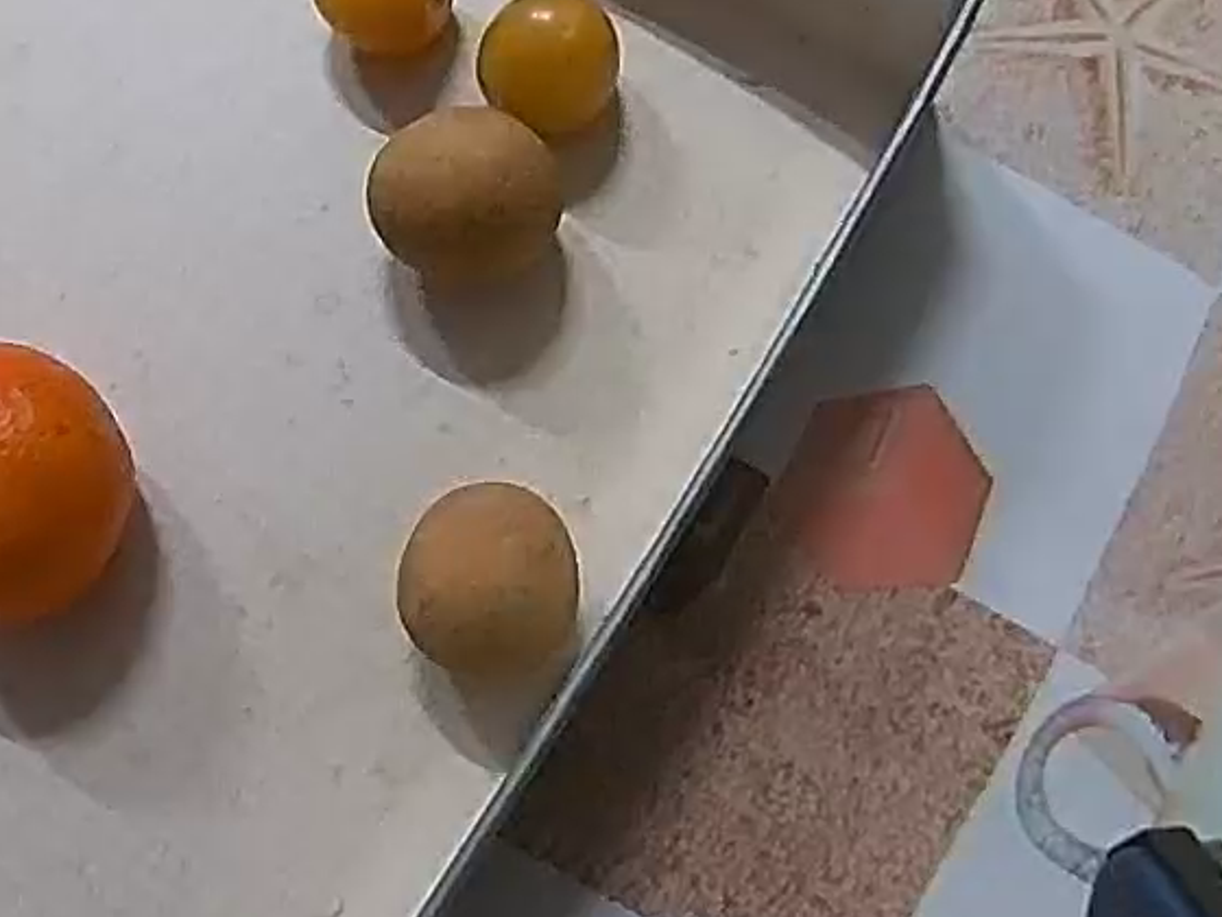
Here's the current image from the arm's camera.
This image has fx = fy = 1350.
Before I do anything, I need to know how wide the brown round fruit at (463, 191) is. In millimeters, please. The brown round fruit at (463, 191): about 27 mm.
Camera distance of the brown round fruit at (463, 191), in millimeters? 179 mm from the camera.
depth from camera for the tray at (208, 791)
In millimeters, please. Looks like 189 mm.
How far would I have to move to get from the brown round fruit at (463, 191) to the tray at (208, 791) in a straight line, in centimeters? 9.3 cm
